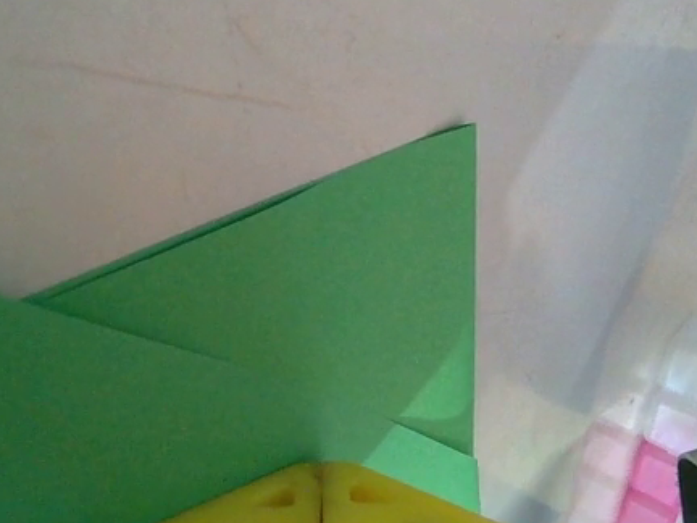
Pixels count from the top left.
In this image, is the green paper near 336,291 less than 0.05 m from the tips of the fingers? yes
